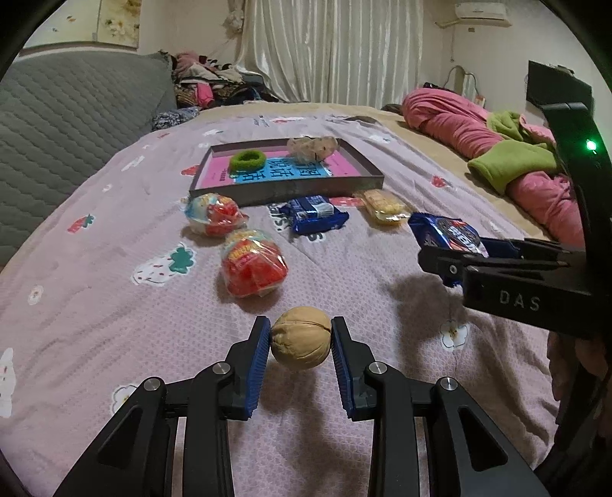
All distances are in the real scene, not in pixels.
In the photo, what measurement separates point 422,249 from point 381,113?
1448 mm

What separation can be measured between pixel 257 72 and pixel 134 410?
2.772 metres

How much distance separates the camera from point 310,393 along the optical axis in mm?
134

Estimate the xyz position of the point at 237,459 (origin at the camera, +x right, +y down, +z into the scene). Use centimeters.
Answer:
(-3.8, 11.6, 9.9)

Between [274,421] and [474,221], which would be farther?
[474,221]

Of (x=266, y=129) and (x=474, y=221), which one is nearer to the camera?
(x=474, y=221)

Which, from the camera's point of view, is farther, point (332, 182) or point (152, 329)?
point (332, 182)

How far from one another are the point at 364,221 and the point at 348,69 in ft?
9.180

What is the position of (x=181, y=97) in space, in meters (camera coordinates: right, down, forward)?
(-0.892, -1.217, 1.264)

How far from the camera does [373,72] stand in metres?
2.055

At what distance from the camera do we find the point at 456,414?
4.6 cm

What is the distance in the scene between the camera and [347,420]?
11.9 centimetres

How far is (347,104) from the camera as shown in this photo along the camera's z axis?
7.618ft

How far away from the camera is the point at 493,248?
0.148 metres

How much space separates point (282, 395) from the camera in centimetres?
13.3

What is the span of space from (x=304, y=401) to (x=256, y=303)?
8.9 centimetres

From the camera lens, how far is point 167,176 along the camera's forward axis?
1.312ft
